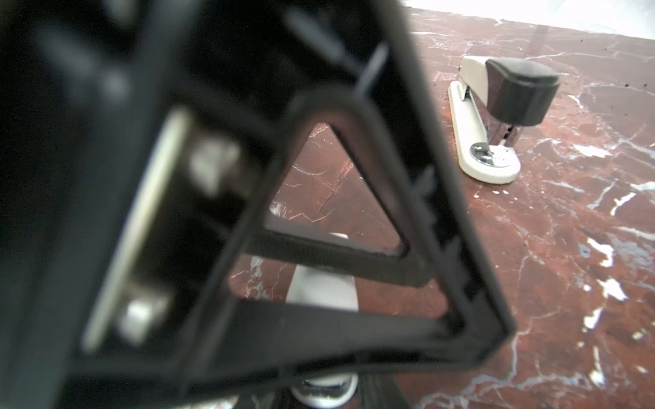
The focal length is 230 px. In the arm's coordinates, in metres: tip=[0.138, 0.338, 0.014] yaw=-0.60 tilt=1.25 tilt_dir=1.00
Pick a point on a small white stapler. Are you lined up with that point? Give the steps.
Small white stapler: pixel (515, 86)
Spot straight below the gripper: (318, 345)
Gap right in the image ≈ 0.118 m
Gap up in the image ≈ 0.106 m
Image right, in the arm's axes = (cos(yaw), sin(yaw)) = (cos(-0.60), sin(-0.60)) = (0.825, -0.565)
Image up, in the arm's axes = (-sin(yaw), cos(yaw)) = (0.565, 0.825)
Move = gap right × image right + gap up × image up = 0.118 × (0.825, -0.565) + 0.106 × (0.565, 0.825) = (0.157, 0.021) m
Goal = tip + move = (0.138, 0.338) + (0.157, 0.021) = (0.295, 0.359) m
Length of the move = √(0.157² + 0.021²) = 0.158 m
Lined up (within 0.02 m)? 0.158 ≥ 0.02, so no
